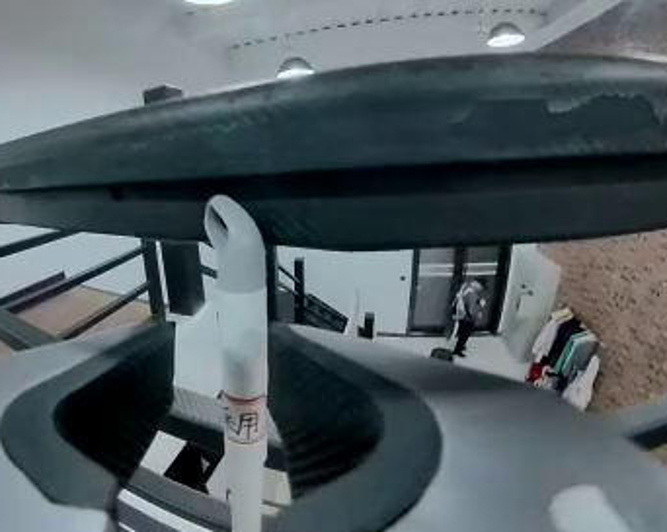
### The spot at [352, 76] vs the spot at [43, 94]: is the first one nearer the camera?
Yes

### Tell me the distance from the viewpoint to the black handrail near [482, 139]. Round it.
~0.1 m

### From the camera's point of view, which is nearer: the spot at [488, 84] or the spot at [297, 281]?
The spot at [488, 84]

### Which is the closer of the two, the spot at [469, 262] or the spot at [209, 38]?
The spot at [209, 38]

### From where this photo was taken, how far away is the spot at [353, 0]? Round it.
~2.8 m

